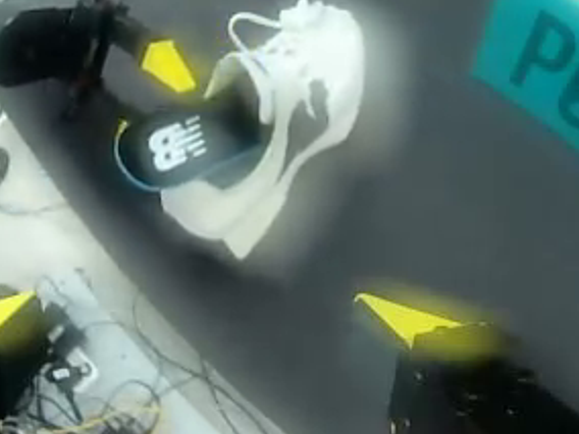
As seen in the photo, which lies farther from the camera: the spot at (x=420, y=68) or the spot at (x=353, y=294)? the spot at (x=420, y=68)
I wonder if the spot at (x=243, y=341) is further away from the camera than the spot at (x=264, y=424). no
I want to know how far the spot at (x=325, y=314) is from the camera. 36.8 centimetres
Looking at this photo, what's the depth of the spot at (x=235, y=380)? 35.3 centimetres
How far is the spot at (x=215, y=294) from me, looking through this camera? 37.9 centimetres
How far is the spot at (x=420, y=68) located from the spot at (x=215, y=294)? 32.5 centimetres
